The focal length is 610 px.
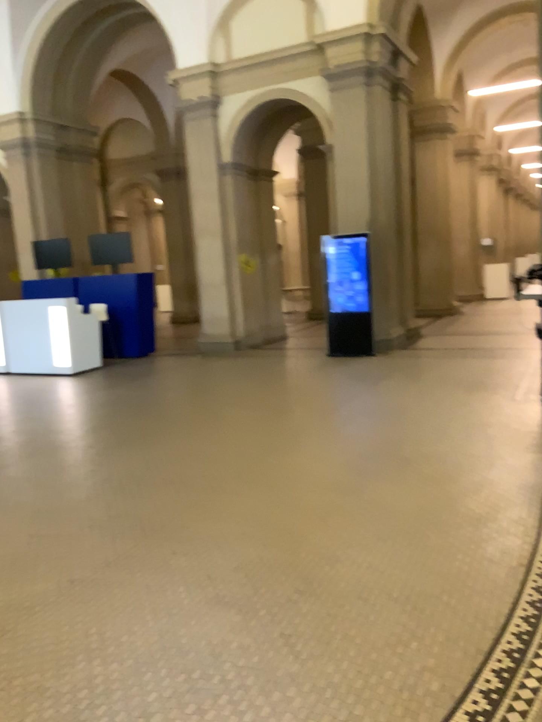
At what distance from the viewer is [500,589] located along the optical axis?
2545mm

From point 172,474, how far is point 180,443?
727mm

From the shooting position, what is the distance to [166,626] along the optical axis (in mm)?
2455

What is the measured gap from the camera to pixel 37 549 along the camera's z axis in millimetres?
3219

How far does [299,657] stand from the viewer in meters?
2.20

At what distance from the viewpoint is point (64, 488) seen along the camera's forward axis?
4121mm

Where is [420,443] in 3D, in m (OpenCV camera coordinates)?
(1.12, 0.63, 4.55)

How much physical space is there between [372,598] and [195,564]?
2.93 feet

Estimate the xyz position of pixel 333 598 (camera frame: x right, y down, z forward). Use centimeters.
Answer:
(26, 102, 257)

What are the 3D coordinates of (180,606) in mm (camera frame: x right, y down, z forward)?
(-391, 1061, 2590)

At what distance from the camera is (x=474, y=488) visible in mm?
3643

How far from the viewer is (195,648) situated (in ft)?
7.54

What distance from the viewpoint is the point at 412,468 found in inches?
160

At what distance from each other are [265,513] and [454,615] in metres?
1.35

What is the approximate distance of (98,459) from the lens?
15.3ft

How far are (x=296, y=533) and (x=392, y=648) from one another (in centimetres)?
106
